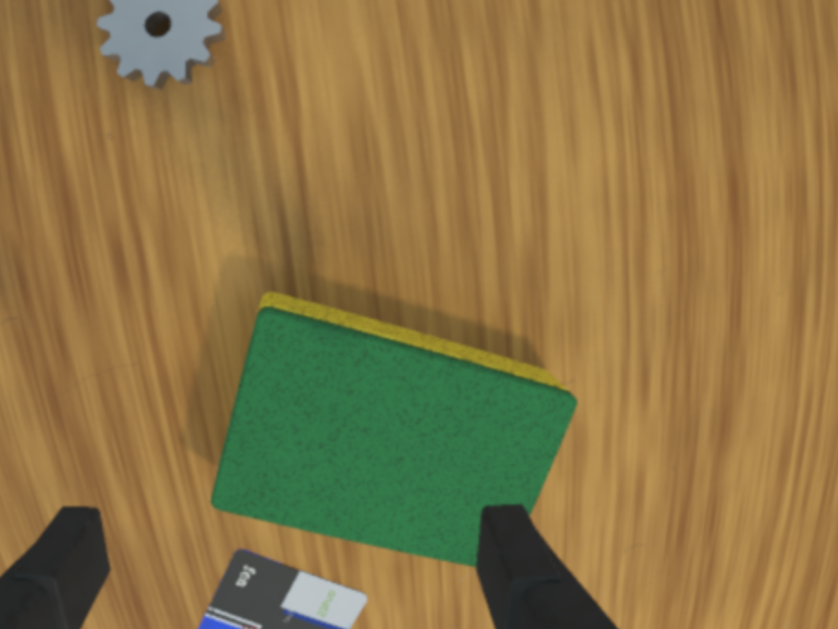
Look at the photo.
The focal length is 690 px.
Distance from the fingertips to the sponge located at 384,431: 74 mm.
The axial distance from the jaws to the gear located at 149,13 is 81 mm.
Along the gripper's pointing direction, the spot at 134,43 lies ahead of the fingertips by 81 mm.
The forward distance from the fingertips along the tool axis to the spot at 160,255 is 95 mm.
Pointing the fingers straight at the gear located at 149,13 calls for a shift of 44 mm left and 120 mm up.
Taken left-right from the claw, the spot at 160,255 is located 46 mm left.
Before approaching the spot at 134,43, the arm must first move 49 mm left and 111 mm up.
